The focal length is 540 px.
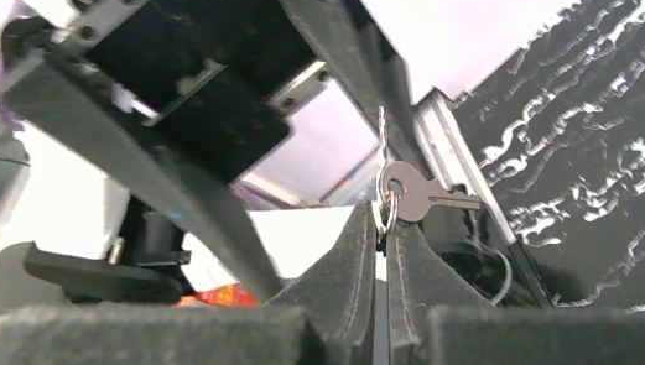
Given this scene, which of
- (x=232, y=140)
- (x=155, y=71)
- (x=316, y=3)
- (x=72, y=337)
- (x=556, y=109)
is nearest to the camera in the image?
(x=72, y=337)

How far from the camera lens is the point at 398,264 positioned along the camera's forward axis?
0.100 metres

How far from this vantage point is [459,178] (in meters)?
0.662

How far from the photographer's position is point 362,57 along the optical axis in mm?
182

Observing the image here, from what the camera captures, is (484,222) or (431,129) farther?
(431,129)

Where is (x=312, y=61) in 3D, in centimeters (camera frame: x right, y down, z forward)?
(-0.4, -5.4, 23.6)

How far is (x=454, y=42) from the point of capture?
2.355 feet

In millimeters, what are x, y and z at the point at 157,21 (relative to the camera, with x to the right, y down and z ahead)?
(-59, -59, 199)

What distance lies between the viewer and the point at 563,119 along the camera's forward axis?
572mm

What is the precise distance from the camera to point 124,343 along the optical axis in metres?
0.036

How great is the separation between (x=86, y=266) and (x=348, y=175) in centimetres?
49.9

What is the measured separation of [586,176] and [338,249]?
49.1 centimetres

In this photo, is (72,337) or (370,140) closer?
(72,337)

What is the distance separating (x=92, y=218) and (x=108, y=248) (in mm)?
28

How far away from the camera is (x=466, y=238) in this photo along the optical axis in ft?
1.496

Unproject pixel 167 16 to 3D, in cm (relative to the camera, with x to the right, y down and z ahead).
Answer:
(-5.5, -6.0, 19.6)

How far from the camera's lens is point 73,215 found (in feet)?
1.229

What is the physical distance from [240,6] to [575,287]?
419mm

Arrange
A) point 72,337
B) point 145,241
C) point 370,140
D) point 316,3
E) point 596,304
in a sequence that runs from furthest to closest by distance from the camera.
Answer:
point 370,140 → point 596,304 → point 145,241 → point 316,3 → point 72,337

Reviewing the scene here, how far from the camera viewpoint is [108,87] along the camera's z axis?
203 mm

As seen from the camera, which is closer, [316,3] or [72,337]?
[72,337]

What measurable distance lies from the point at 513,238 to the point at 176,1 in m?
0.465

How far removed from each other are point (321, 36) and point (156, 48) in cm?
6.7
